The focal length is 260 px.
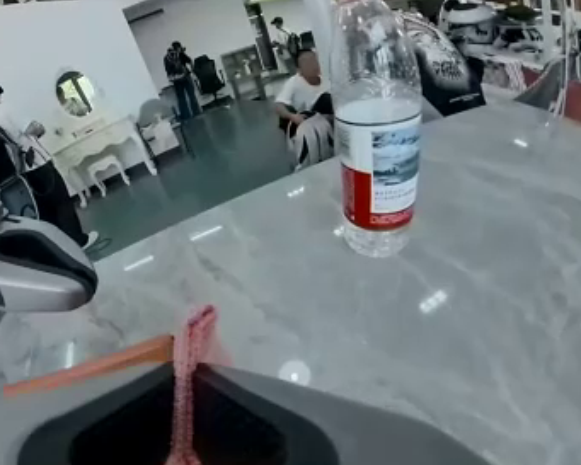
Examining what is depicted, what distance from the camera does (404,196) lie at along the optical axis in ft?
0.695

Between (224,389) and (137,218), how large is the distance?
2.191 metres

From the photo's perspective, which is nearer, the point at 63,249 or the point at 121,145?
the point at 63,249

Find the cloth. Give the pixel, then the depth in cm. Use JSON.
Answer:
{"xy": [183, 397], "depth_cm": 8.7}

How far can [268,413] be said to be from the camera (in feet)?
0.225

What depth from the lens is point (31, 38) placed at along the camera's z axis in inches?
55.66

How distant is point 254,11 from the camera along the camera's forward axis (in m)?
3.667

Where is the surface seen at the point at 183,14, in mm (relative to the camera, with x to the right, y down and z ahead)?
(-1408, -3615, 3235)

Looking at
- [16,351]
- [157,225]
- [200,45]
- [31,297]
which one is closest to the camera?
[31,297]

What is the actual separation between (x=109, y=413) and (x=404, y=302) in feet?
0.712

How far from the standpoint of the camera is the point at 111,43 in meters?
1.989

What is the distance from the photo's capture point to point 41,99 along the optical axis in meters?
1.743

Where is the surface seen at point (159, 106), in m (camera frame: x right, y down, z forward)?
(-1.423, -1.518, 2.558)

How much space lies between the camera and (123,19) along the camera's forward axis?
195.0cm

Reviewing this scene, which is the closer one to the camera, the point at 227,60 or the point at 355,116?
the point at 355,116

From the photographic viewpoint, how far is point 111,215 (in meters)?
2.020

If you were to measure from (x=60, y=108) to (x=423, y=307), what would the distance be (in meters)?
3.399

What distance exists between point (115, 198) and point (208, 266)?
8.958 feet
